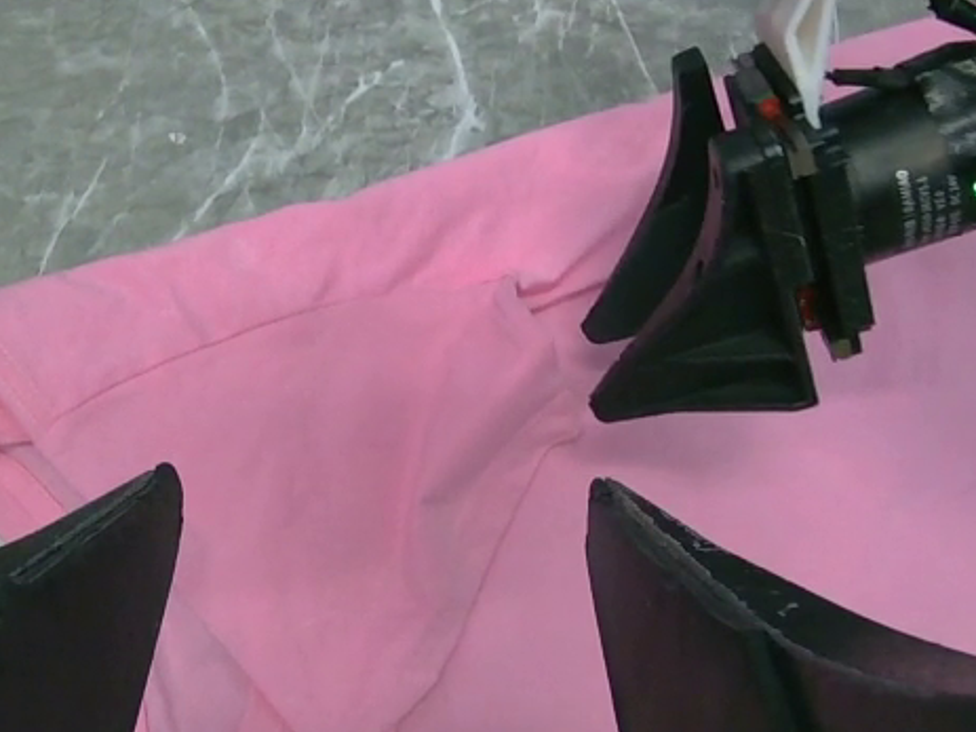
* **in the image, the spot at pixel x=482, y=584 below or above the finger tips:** Below.
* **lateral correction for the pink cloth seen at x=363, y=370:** Left.
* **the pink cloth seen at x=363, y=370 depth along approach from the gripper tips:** 0.157 metres.
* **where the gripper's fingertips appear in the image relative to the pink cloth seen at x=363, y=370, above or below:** Below.
